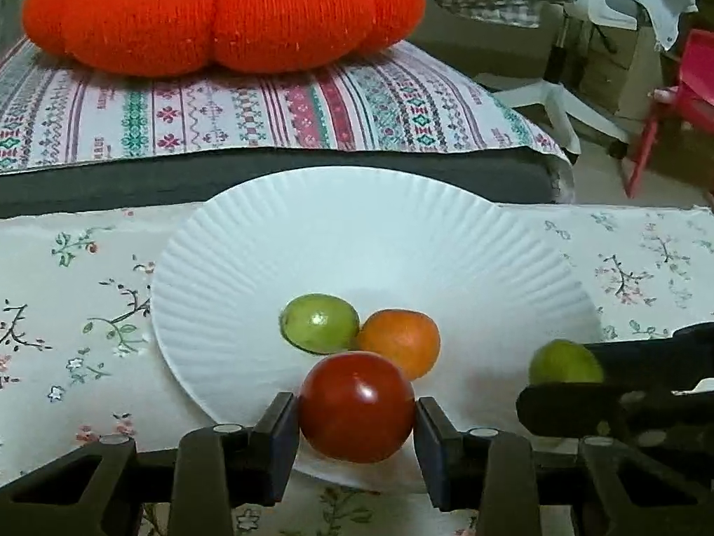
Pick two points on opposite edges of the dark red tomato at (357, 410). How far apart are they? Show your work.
Actual size ≈ 3.3 cm
Endpoints: (357, 351), (357, 462)
Size in pixels = 462 - 351 = 111 px
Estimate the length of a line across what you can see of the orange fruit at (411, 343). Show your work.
Actual size ≈ 3.7 cm
Endpoints: (368, 319), (436, 358)
Size in pixels = sqrt((436 - 368)^2 + (358 - 319)^2) = 78 px
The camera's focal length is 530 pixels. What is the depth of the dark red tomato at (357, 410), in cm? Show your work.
Distance = focal length * actual size / size in pixels = 530 * 3.3 / 111 = 15.8 cm
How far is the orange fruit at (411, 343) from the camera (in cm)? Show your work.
Distance = focal length * actual size / size in pixels = 530 * 3.7 / 78 = 25.1 cm
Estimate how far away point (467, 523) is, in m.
0.20
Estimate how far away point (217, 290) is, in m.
0.24
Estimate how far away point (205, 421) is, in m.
0.22
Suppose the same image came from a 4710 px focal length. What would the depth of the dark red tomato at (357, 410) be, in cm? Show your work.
Distance = focal length * actual size / size in pixels = 4710 * 3.3 / 111 = 140.0 cm
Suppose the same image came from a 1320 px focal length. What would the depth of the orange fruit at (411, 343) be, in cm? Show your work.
Distance = focal length * actual size / size in pixels = 1320 * 3.7 / 78 = 62.6 cm
